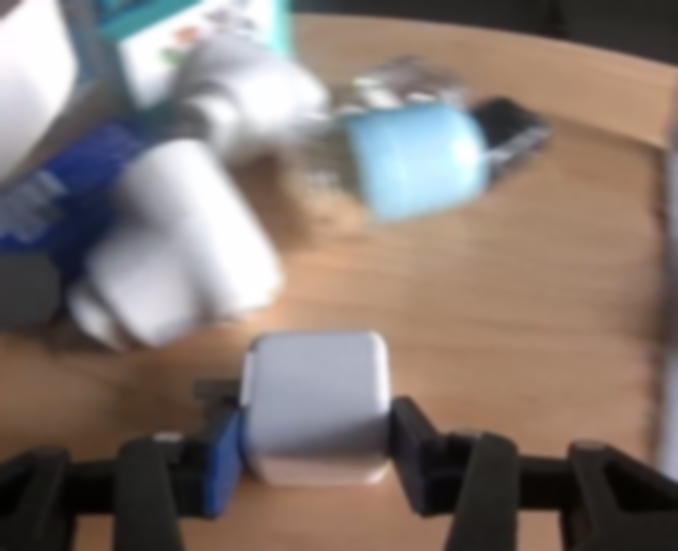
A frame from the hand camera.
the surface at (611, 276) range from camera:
20.3 centimeters
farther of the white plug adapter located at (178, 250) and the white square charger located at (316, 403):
the white plug adapter
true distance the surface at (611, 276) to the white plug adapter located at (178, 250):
16.2 centimeters
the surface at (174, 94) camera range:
23.9 centimeters
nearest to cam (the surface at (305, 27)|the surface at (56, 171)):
the surface at (56, 171)
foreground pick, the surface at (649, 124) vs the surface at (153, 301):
the surface at (153, 301)
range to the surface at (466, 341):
18.8 centimeters
